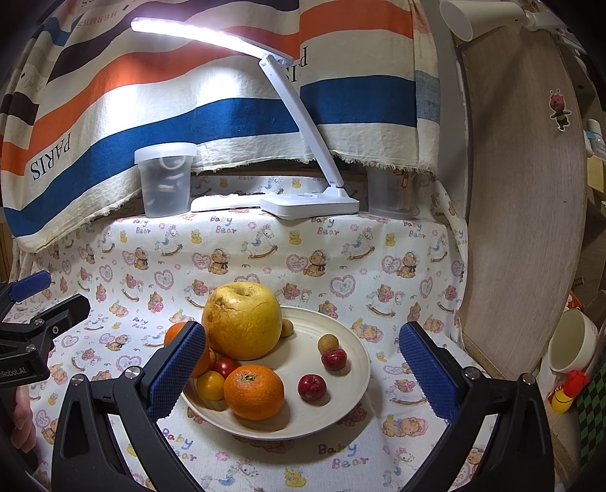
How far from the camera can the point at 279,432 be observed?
14.5 centimetres

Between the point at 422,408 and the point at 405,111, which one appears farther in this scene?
the point at 405,111

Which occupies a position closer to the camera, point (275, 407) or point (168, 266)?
point (275, 407)

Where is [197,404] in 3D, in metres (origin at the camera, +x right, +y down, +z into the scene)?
(-0.090, 0.127, 0.153)

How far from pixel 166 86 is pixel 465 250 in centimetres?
55.1

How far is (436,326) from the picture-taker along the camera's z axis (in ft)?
1.055

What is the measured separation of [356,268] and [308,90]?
257 mm

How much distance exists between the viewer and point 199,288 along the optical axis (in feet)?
1.013

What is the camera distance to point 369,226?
0.986 ft

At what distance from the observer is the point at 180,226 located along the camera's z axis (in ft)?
0.926

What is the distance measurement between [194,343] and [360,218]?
264mm

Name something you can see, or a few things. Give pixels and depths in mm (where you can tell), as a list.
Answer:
- remote [224,202]: 330 mm
- large yellow fruit [243,322]: 205 mm
- white cup [572,344]
- small yellow fruit [210,385]: 167 mm
- clear cup [393,197]
- wooden panel [526,189]

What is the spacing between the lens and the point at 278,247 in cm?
29.9

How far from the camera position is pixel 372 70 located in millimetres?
204

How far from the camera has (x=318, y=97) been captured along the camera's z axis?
0.254 m

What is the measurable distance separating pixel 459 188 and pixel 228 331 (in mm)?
377

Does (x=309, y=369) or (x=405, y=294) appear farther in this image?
(x=405, y=294)

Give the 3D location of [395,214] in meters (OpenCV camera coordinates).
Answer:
(0.134, -0.059, 0.314)
